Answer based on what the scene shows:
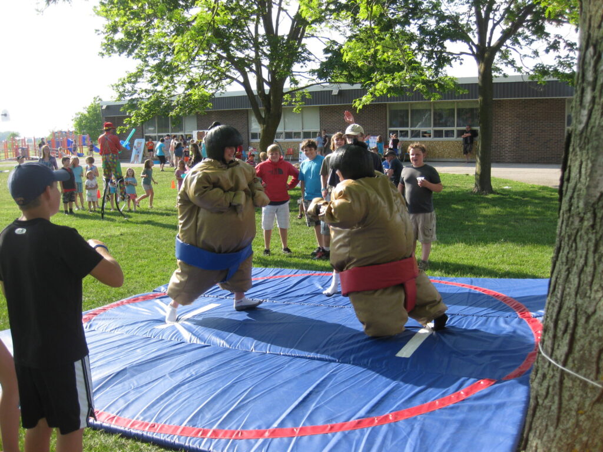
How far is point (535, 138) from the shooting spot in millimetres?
22344

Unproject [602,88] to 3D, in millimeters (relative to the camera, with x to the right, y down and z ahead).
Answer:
(1130, -516, 2119)

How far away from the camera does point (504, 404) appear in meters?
3.27

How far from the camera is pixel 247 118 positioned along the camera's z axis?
93.0 feet

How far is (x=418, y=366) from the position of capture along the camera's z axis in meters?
3.88

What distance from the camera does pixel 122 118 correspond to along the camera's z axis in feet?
106

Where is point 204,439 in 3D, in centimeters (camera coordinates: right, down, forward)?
(-54, 119, 316)

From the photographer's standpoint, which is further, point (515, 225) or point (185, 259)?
point (515, 225)

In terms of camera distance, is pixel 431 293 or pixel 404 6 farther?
pixel 404 6

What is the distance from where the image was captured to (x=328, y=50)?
12891mm

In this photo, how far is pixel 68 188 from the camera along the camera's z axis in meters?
12.5

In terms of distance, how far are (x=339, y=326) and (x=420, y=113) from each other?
2131cm

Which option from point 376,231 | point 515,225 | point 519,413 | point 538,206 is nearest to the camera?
point 519,413

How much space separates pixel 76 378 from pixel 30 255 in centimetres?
59

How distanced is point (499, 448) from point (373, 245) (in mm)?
1750

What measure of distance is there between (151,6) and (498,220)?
8.30 meters

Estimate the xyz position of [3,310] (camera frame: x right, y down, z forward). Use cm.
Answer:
(-308, 87, 583)

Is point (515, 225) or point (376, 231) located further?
point (515, 225)

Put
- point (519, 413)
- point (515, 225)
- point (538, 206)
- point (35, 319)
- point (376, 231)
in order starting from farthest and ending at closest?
point (538, 206), point (515, 225), point (376, 231), point (519, 413), point (35, 319)

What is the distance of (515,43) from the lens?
1314 cm

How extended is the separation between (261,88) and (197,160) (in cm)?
692

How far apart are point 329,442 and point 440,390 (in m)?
0.87

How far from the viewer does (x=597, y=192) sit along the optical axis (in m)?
2.18
